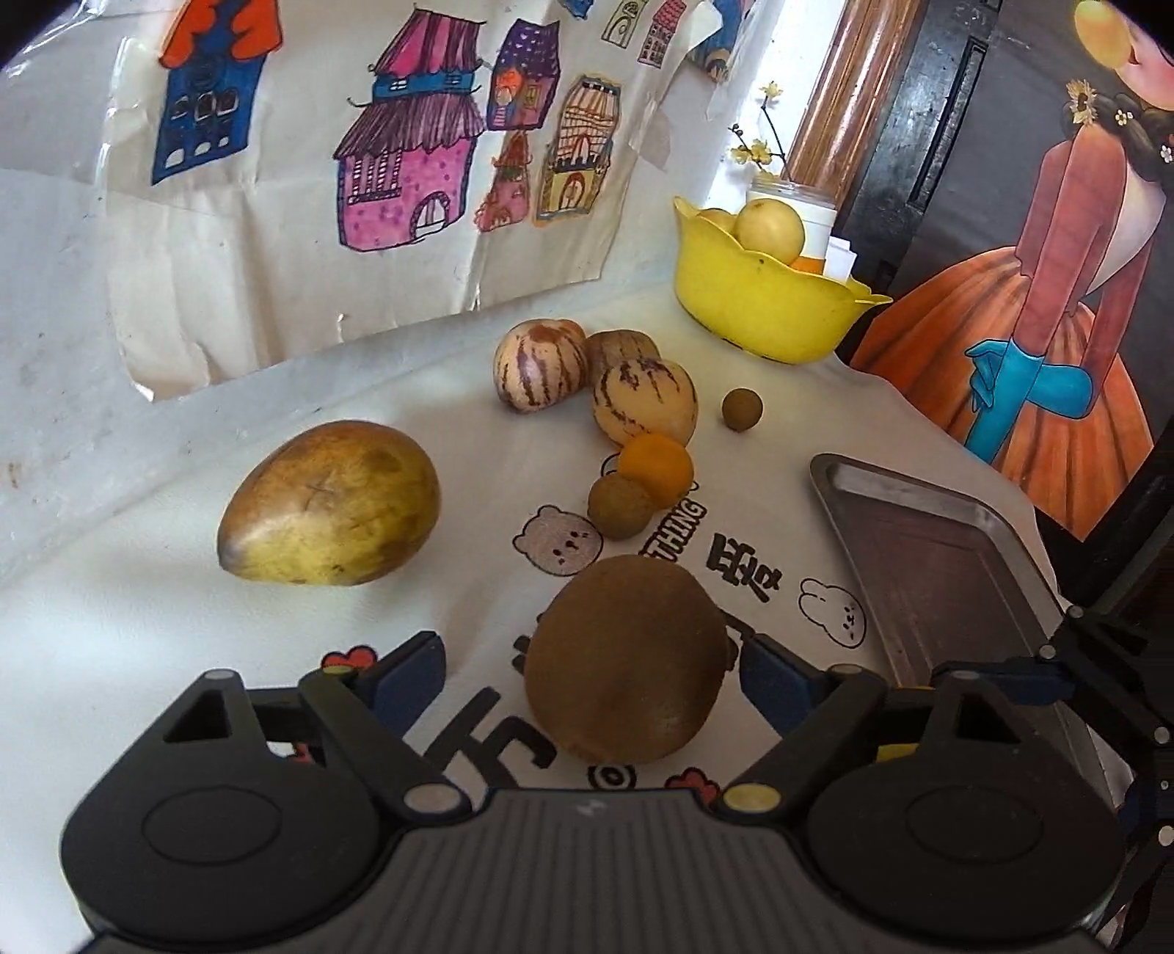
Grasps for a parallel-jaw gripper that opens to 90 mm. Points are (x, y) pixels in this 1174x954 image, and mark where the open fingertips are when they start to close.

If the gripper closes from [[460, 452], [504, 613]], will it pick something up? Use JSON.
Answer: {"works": false, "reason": "misses"}

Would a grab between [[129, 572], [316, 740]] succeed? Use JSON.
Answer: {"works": false, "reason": "misses"}

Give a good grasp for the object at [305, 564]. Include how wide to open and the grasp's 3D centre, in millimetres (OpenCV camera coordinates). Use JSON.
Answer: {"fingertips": [[209, 511], [464, 534]], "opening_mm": 87, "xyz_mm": [-82, 4, 159]}

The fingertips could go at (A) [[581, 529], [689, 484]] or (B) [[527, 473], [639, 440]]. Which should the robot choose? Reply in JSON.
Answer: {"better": "A", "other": "slips"}

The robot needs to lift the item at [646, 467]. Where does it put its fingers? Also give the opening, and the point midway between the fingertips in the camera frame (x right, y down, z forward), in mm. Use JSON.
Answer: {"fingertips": [[597, 461], [674, 530]], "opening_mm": 49, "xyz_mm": [19, -7, 242]}

